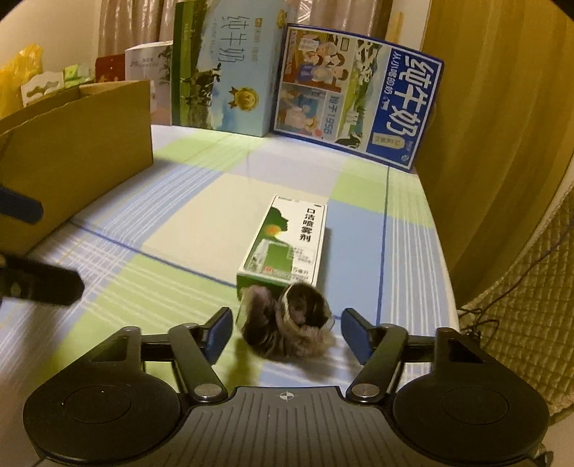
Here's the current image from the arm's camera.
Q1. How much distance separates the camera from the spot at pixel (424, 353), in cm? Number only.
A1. 8.3

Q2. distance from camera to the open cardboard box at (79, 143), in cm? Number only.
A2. 21.4

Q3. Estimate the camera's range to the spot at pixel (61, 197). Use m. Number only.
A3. 0.218

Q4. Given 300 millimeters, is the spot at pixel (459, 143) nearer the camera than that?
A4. no

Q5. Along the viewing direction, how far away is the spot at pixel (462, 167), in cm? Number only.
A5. 50.3

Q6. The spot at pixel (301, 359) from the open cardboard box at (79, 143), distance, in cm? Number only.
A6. 31.2

